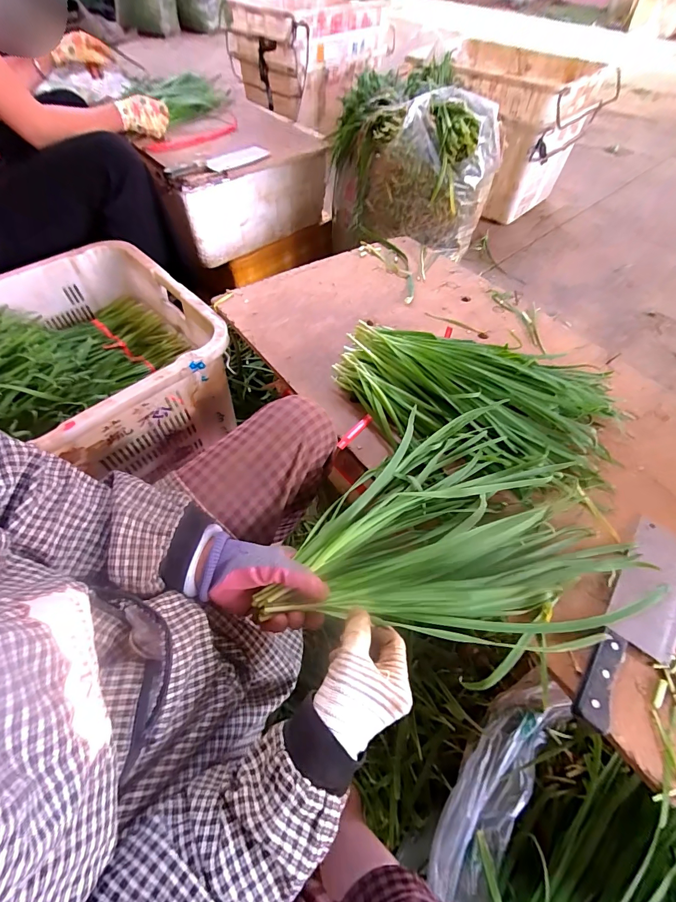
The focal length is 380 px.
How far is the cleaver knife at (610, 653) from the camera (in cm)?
41.2
